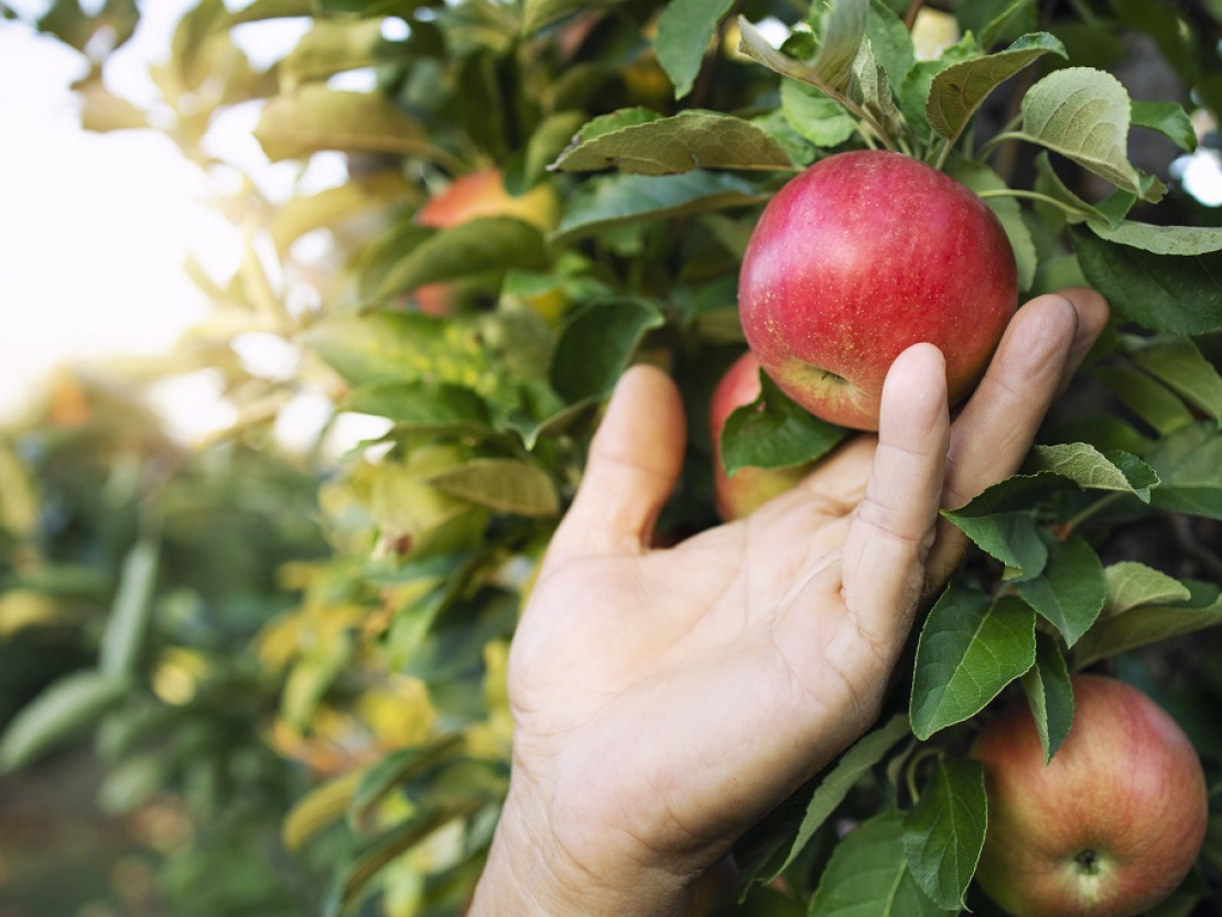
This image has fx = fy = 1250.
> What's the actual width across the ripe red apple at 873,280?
6.9 centimetres
